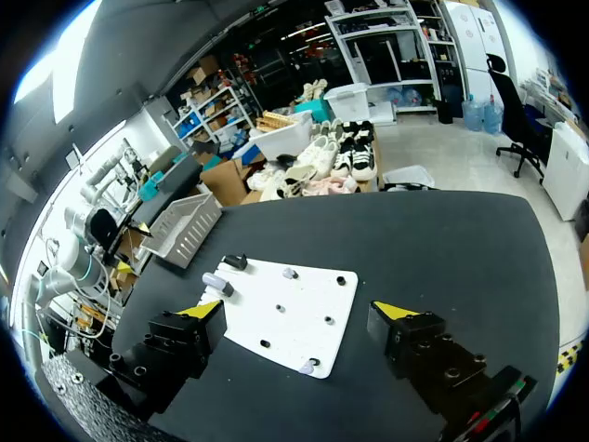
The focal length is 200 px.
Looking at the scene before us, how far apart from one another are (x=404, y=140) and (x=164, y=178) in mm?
2374

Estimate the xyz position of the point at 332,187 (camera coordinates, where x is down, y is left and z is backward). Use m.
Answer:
(-0.128, -0.143, -0.732)

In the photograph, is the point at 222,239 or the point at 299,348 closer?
the point at 299,348

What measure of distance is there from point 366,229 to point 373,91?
9.927 ft

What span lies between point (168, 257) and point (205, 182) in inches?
54.80

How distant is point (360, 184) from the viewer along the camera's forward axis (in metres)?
0.791

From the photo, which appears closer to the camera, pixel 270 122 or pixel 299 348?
pixel 299 348

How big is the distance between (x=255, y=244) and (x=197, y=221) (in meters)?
0.225

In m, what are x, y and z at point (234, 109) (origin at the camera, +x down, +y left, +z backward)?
(-2.098, 1.118, -3.125)

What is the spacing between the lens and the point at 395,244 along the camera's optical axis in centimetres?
28.0

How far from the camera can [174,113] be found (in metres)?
3.834

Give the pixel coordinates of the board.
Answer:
[298,296]

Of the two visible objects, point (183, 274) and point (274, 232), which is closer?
point (274, 232)

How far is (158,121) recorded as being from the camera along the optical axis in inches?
139.51

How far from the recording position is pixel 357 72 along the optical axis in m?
2.133

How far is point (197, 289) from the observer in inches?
15.74

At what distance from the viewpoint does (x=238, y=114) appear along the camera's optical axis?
3.210m

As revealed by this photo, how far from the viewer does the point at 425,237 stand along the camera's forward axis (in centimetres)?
26.1
